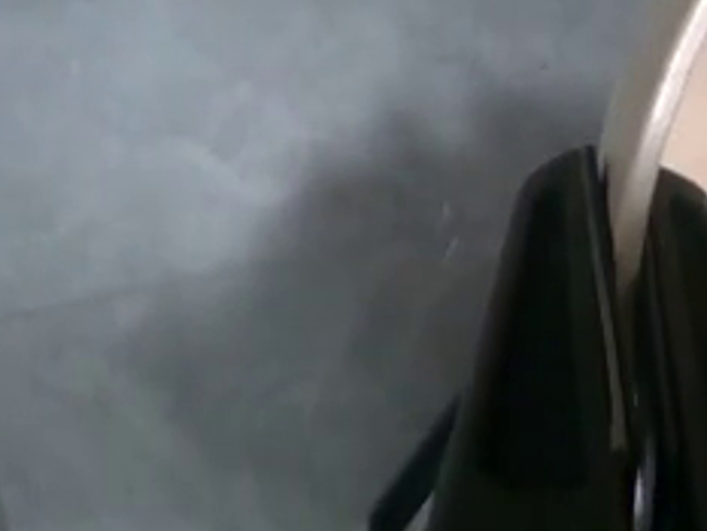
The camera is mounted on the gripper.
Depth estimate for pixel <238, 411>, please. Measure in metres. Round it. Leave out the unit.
0.70
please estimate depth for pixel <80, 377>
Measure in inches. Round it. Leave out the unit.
27
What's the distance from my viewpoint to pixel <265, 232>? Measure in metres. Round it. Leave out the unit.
0.68
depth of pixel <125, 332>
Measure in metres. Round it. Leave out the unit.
0.69
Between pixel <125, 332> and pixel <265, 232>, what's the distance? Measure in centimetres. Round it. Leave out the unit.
11
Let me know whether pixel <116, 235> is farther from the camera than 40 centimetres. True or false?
true
